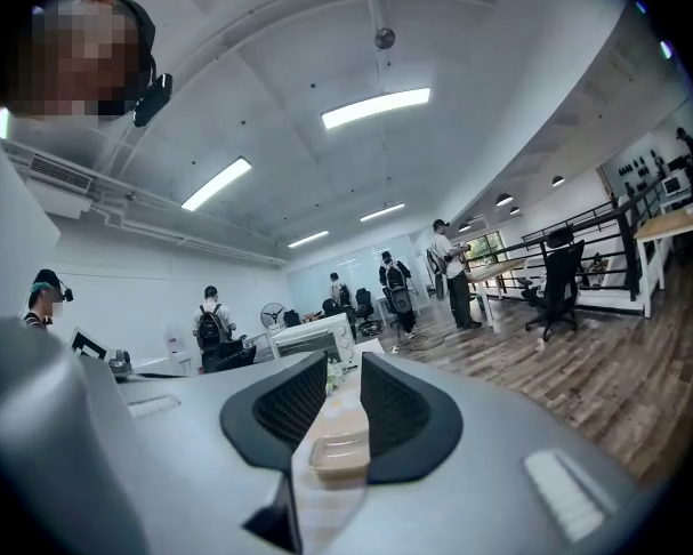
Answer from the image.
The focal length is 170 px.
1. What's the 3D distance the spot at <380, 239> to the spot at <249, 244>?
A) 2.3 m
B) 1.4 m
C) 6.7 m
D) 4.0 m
D
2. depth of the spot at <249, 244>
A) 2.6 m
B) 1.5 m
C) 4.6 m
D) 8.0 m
C
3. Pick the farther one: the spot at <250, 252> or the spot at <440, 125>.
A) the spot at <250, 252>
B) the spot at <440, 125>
A
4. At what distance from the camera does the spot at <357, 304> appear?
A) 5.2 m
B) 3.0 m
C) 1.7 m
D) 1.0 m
A
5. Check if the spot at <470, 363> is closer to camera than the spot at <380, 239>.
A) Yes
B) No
A
